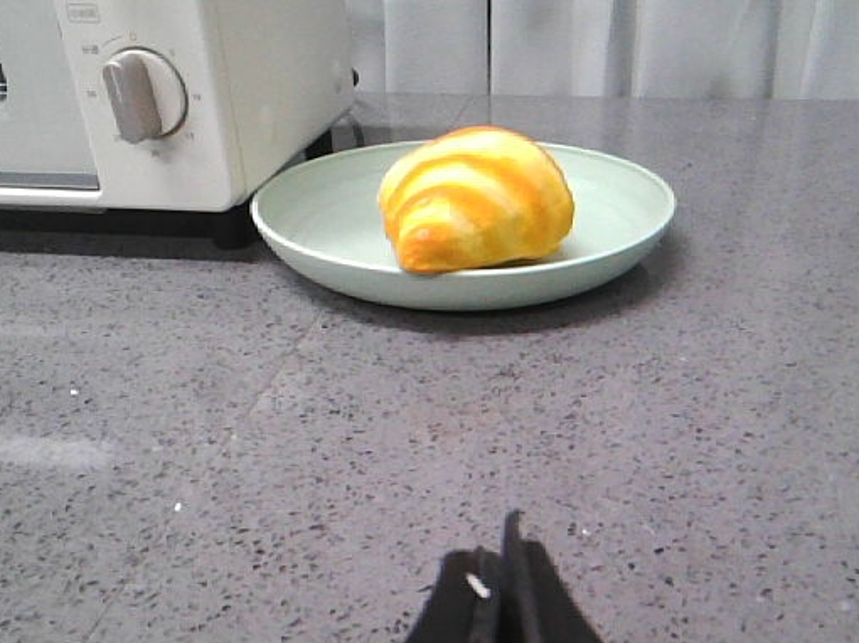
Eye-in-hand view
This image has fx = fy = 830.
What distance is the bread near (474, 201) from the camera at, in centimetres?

roughly 31.1 centimetres

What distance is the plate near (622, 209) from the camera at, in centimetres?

roughly 41.5 centimetres

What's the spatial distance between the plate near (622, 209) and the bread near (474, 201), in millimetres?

roughly 128 millimetres

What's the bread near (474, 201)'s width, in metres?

roughly 0.077 metres

